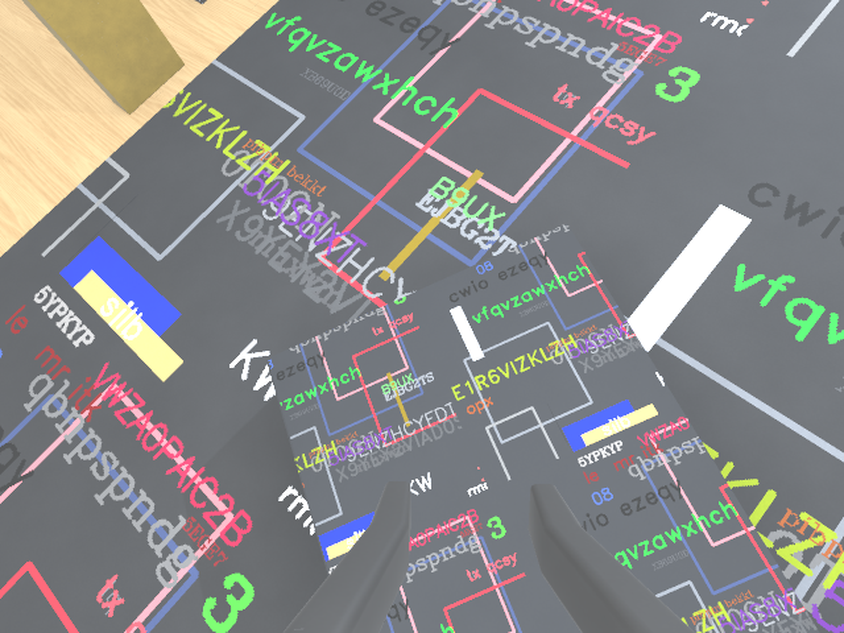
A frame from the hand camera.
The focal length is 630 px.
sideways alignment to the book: right by 2.0 centimetres
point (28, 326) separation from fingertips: 30.0 centimetres
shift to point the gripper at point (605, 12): right by 8.7 centimetres / up by 15.7 centimetres
